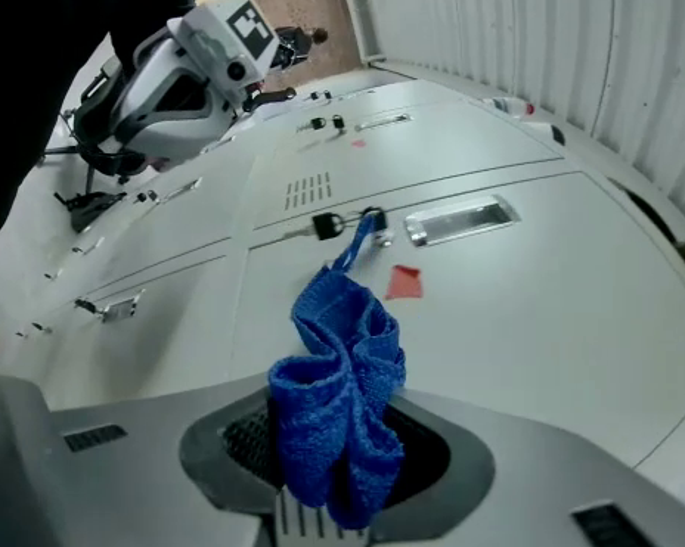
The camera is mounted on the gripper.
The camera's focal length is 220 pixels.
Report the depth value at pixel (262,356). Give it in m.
0.157 m
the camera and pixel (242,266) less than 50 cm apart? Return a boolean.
true
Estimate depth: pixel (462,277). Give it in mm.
153 mm
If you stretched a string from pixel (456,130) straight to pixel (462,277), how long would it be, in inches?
10.9 in
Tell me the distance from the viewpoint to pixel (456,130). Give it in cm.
28.6 cm
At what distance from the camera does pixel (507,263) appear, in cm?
14.8 cm
